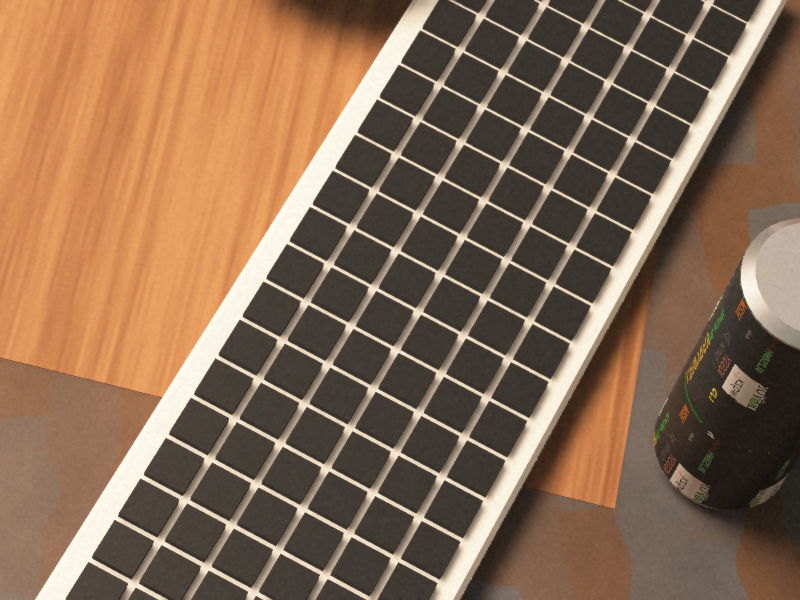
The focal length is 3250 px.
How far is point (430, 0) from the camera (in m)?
1.29
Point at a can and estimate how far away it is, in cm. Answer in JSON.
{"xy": [740, 385], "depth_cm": 113.5}
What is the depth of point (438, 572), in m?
1.16
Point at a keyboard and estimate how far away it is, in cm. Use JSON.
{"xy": [420, 306], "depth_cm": 121.7}
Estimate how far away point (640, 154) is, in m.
1.26
